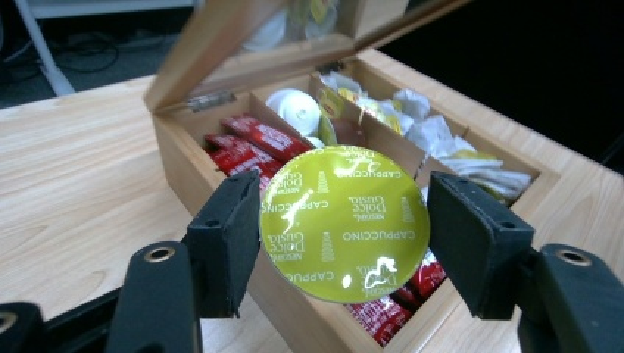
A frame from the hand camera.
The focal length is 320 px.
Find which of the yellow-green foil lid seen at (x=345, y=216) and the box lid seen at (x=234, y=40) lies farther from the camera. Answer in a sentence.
The box lid is further away.

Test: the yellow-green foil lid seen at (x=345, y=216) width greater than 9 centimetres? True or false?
false

